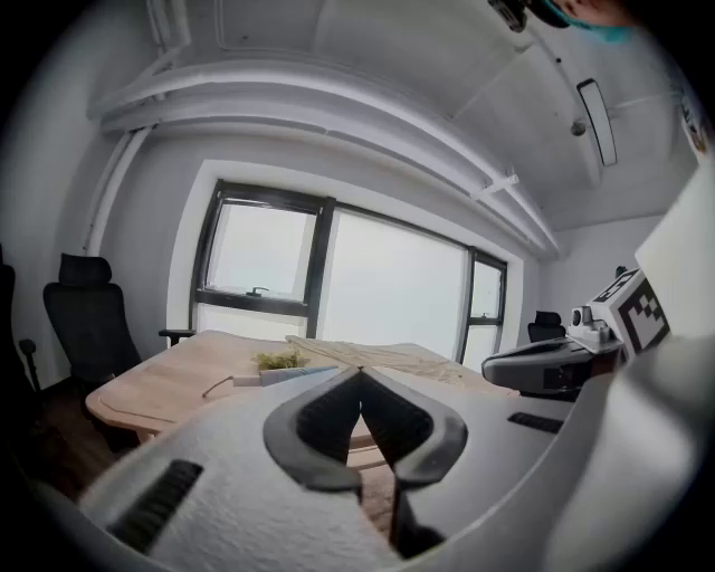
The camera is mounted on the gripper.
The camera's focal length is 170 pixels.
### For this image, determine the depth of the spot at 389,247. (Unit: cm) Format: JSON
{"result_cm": 154.2}

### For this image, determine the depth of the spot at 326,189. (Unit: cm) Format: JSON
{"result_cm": 116.3}

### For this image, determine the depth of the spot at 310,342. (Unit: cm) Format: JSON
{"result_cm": 90.2}

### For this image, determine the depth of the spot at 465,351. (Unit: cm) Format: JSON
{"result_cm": 174.4}

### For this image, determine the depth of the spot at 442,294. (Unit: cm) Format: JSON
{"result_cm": 174.7}

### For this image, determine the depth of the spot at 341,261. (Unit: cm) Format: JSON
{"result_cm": 140.0}

